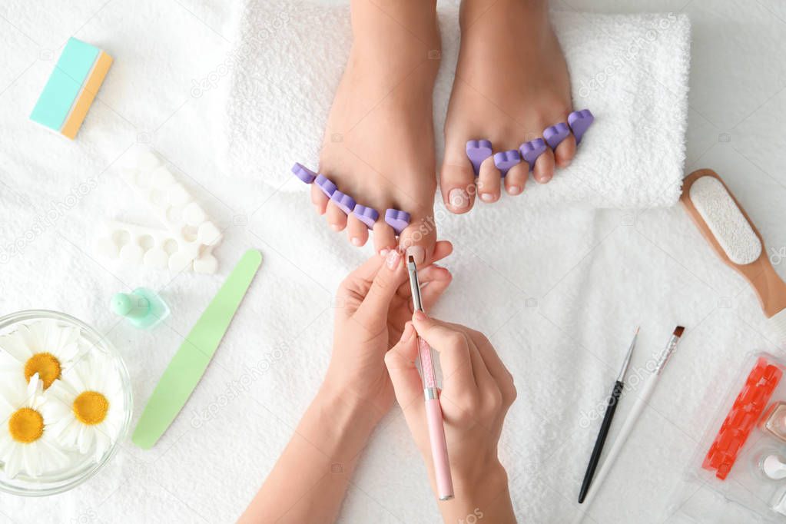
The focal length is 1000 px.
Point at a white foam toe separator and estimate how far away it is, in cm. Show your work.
Location: (176, 218)
Edges: (124, 170), (198, 272)
Apparent span = sqrt((198 - 124)^2 + (272 - 170)^2) = 126 px
Real span ≈ 10.3 cm
Depth = focal length * real span / apparent span = 1000 * 10.3 / 126 = 81.7 cm
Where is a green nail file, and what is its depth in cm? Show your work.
Location: (194, 354)
Edges: (139, 446), (257, 250)
Apparent span = sqrt((257 - 139)^2 + (446 - 250)^2) = 229 px
Real span ≈ 18.5 cm
Depth = focal length * real span / apparent span = 1000 * 18.5 / 229 = 80.8 cm
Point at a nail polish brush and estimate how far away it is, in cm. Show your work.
Location: (432, 398)
Edges: (411, 257), (446, 499)
Apparent span = sqrt((446 - 411)^2 + (499 - 257)^2) = 245 px
Real span ≈ 16.6 cm
Depth = focal length * real span / apparent span = 1000 * 16.6 / 245 = 67.8 cm
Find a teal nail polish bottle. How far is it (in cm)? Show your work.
Location: (140, 308)
Edges: (111, 301), (168, 314)
Apparent span = sqrt((168 - 111)^2 + (314 - 301)^2) = 58 px
Real span ≈ 4.8 cm
Depth = focal length * real span / apparent span = 1000 * 4.8 / 58 = 82.8 cm
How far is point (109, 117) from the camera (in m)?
0.839
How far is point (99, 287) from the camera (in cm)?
82.5
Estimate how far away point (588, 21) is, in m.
0.785
